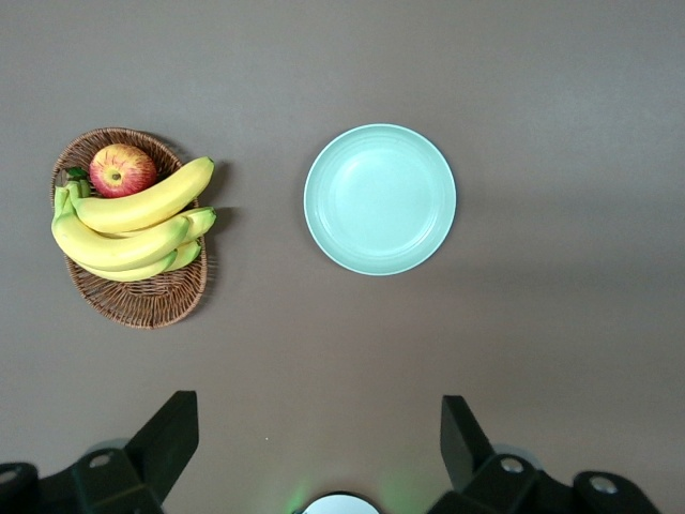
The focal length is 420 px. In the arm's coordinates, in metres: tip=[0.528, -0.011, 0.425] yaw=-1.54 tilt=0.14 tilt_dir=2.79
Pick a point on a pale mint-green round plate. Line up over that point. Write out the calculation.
Pale mint-green round plate: at (379, 187)
Spot straight below the gripper: (354, 239)
Gap right in the picture ≈ 0.033 m
Gap up in the picture ≈ 0.070 m
Picture right, in the arm's axes = (cos(yaw), sin(yaw)) = (cos(-1.54), sin(-1.54)) = (0.031, -1.000)
Picture up, in the arm's axes = (-sin(yaw), cos(yaw)) = (1.000, 0.031)
Move = gap right · picture right + gap up · picture up = 0.033 · (0.031, -1.000) + 0.070 · (1.000, 0.031) = (0.071, -0.031) m
New position = tip + move = (0.528, -0.011) + (0.071, -0.031) = (0.599, -0.042) m
Distance to move = √(0.071² + (-0.031)²) = 0.077 m
Already lined up (within 0.02 m)? 0.077 ≥ 0.02, so no
